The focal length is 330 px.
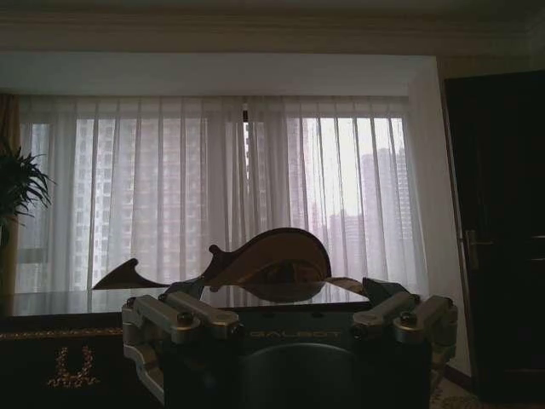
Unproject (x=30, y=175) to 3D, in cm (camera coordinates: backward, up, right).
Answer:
(-218.9, 20.4, -158.1)

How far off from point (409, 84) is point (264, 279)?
76.36 inches

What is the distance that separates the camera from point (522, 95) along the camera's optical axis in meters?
2.046

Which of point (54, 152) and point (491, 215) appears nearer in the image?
point (491, 215)

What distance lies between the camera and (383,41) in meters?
2.239

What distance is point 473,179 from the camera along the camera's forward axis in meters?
2.040

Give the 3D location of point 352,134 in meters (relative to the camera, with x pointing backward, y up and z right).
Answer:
(-3.112, 0.678, 0.790)

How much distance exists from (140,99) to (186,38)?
41.57 inches

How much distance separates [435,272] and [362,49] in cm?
162.7

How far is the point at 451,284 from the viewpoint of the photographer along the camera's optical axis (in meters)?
2.161

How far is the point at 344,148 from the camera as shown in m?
3.088

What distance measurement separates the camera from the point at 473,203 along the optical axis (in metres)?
2.024

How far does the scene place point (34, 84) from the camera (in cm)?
259.8

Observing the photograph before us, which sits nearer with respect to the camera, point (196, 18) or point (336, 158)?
point (196, 18)

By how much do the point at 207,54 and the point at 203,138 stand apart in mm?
915

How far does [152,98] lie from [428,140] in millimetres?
2342

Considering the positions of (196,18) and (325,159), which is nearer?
(196,18)

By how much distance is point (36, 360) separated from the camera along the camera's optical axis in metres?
0.617

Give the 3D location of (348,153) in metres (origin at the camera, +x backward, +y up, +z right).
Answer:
(-3.083, 0.490, 0.742)

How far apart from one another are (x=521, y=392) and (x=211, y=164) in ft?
8.677

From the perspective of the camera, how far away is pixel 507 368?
1892mm
